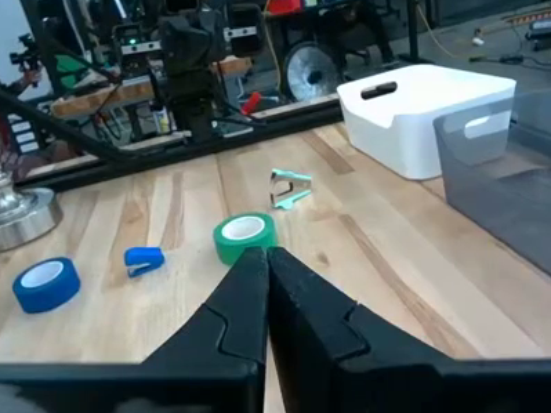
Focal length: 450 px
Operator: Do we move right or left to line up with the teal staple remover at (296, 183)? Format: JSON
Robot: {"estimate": "right"}
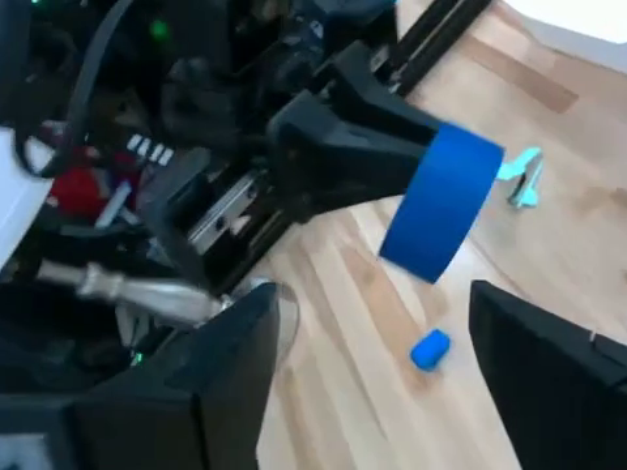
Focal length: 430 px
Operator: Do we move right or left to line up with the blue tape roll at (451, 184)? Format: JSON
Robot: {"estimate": "right"}
